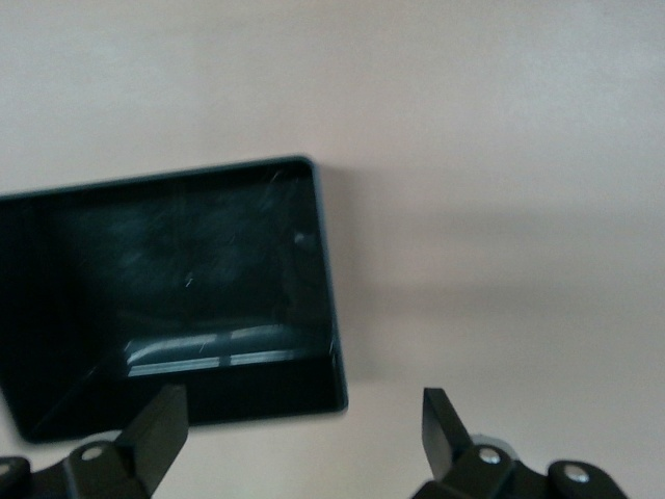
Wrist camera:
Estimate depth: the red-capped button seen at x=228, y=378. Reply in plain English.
The camera can't see the red-capped button from here.
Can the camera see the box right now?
Yes
